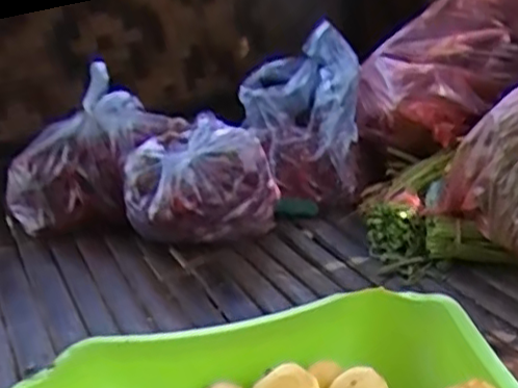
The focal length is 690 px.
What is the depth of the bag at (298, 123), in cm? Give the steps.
Opposite edges: (326, 20), (326, 205)
Physical size ≈ 23.7 cm
Apparent size = 205 - 20 = 185 px
Depth = focal length × physical size / apparent size = 690 × 23.7 / 185 = 88.4 cm
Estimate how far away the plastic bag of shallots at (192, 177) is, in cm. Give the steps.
Opposite edges: (123, 192), (280, 192)
Physical size ≈ 17.3 cm
Apparent size = 280 - 123 = 157 px
Depth = focal length × physical size / apparent size = 690 × 17.3 / 157 = 76.0 cm
